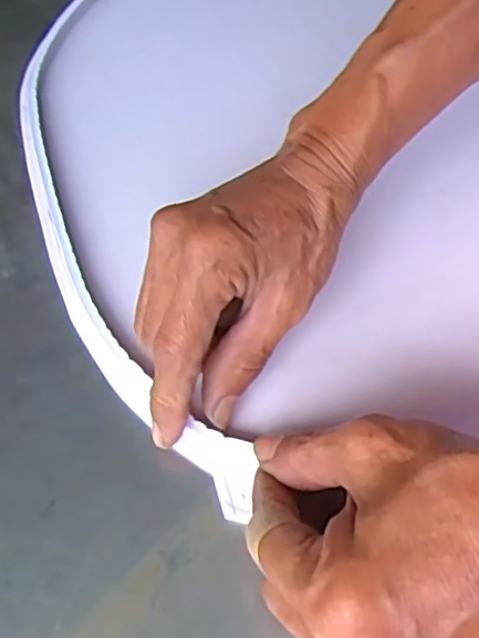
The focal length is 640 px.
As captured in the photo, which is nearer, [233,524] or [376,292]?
[233,524]

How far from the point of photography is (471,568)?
200 mm

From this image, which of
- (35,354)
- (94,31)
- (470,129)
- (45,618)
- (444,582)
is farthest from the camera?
(94,31)

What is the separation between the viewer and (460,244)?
35.5 cm

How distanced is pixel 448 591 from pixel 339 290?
0.533 feet

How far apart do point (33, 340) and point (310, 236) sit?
15.1 centimetres

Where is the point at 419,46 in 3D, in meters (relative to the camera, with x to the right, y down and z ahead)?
(0.079, -0.119, 0.264)

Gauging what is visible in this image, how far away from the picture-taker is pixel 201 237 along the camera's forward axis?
25.0 cm

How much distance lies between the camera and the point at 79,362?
1.056 feet

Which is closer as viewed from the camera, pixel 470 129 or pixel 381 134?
pixel 381 134

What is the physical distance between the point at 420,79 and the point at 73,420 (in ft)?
0.732

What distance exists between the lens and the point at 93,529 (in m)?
0.288

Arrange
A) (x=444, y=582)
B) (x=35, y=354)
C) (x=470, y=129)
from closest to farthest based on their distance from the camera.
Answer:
(x=444, y=582) < (x=35, y=354) < (x=470, y=129)

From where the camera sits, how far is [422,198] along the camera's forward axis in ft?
1.194

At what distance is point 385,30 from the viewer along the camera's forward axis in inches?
10.84

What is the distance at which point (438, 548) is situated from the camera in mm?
201

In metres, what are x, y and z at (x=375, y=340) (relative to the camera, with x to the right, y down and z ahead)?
(0.069, 0.010, 0.323)

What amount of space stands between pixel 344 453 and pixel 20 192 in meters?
0.248

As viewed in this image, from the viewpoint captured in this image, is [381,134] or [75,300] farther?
[75,300]

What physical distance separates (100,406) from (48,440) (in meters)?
0.027

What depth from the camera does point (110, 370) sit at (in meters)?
0.316

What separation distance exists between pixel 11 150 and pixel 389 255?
0.783ft

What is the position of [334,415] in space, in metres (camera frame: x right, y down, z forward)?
(0.045, 0.044, 0.307)
